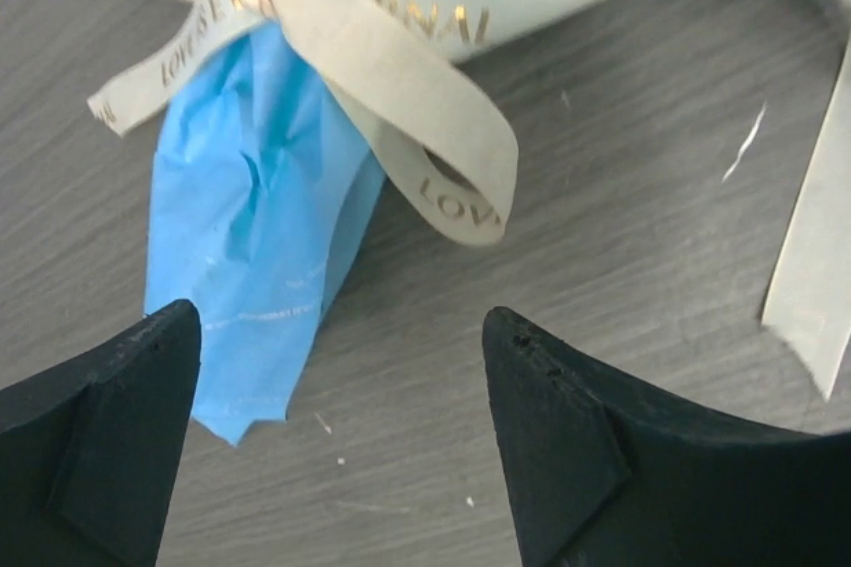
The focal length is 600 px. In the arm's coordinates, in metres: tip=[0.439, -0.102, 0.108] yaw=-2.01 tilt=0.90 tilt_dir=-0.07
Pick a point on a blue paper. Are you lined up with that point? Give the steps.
Blue paper: at (269, 177)
Going straight down, the gripper lands at: (433, 276)
Error right in the image ≈ -0.057 m
Error up in the image ≈ 0.036 m
Image right, in the arm's axes = (cos(yaw), sin(yaw)) = (cos(-2.01), sin(-2.01)) = (-0.425, -0.905)
Image up, in the arm's axes = (-sin(yaw), cos(yaw)) = (0.905, -0.425)
Move = error right × image right + error up × image up = -0.057 × (-0.425, -0.905) + 0.036 × (0.905, -0.425) = (0.057, 0.036) m
New position = tip + move = (0.439, -0.102) + (0.057, 0.036) = (0.496, -0.066) m
Distance to move = √(0.057² + 0.036²) = 0.067 m
Lined up (within 0.02 m)? 0.067 ≥ 0.02, so no
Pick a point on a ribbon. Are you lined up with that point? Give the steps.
Ribbon: at (379, 21)
Going straight down, the gripper lands at: (433, 276)
Error right in the image ≈ 0.005 m (measured parallel to the ground, though from here the point appears left of the landing spot)
Error up in the image ≈ 0.074 m
Image right, in the arm's axes = (cos(yaw), sin(yaw)) = (cos(-2.01), sin(-2.01)) = (-0.425, -0.905)
Image up, in the arm's axes = (-sin(yaw), cos(yaw)) = (0.905, -0.425)
Move = error right × image right + error up × image up = 0.005 × (-0.425, -0.905) + 0.074 × (0.905, -0.425) = (0.065, -0.036) m
New position = tip + move = (0.439, -0.102) + (0.065, -0.036) = (0.504, -0.138) m
Distance to move = √(0.065² + (-0.036)²) = 0.074 m
Lined up (within 0.02 m)? 0.074 ≥ 0.02, so no
